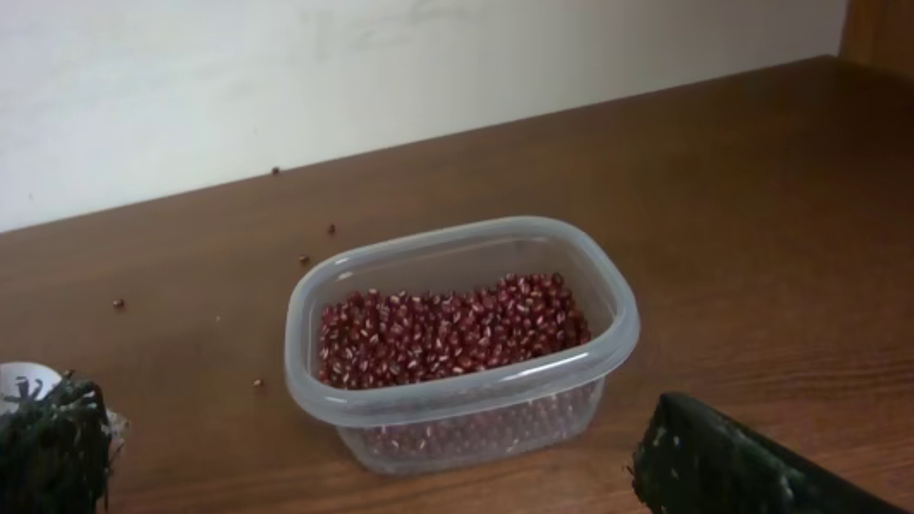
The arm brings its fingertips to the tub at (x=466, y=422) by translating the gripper thirty-five millimetres to the right, one hundred thirteen millimetres down and one hundred ten millimetres forward.
